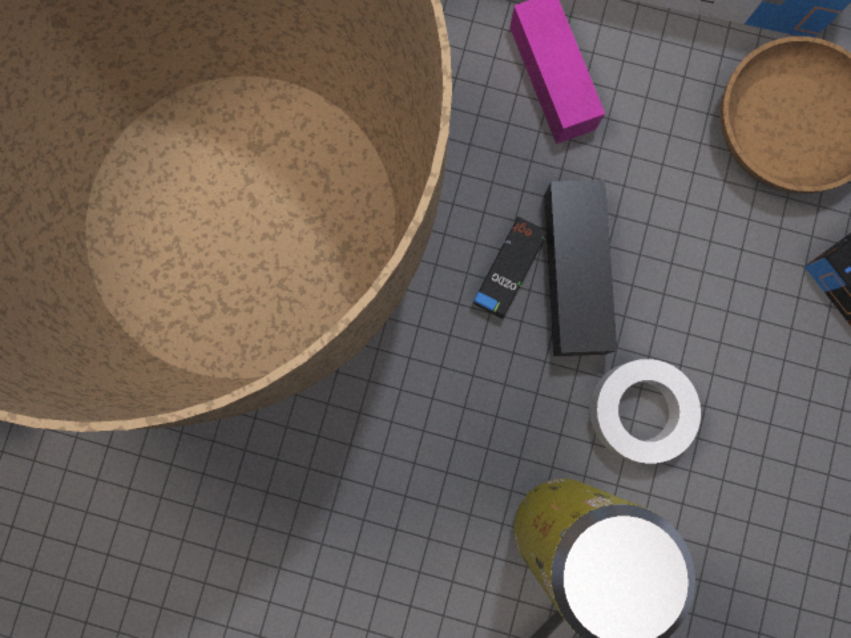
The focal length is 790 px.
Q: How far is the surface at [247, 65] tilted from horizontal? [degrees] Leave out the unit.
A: 72
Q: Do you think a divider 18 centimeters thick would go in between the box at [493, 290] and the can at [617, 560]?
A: No.
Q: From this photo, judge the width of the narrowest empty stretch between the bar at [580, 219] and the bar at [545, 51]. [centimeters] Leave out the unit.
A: 3
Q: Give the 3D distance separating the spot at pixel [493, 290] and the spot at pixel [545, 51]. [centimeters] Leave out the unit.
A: 13
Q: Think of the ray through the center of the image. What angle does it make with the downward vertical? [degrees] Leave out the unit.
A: 7
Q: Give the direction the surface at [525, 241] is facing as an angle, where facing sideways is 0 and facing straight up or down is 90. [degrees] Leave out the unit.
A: 90
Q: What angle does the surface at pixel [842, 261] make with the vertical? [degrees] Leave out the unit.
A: 90
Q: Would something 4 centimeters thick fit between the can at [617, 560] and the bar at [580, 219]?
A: Yes.
